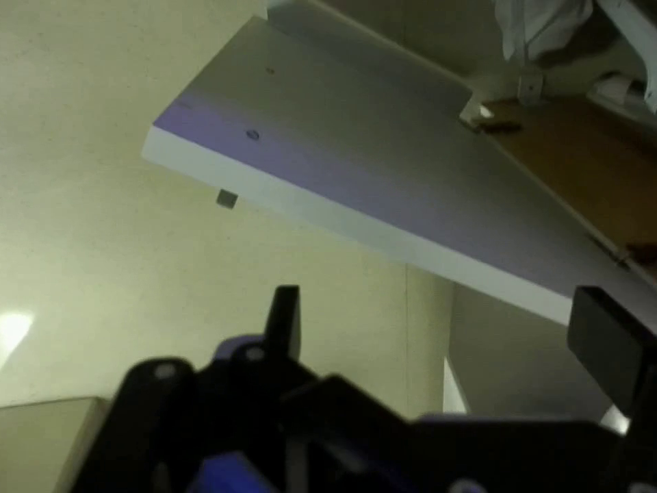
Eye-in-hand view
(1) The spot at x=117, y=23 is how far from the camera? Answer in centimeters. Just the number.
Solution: 102.2
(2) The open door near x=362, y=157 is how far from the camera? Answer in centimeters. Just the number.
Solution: 42.2
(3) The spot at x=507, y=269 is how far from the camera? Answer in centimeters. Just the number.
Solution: 34.5
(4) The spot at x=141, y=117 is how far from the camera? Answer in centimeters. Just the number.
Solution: 112.2
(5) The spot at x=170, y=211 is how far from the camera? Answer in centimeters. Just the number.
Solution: 124.4
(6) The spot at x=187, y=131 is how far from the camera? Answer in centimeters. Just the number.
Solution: 29.1
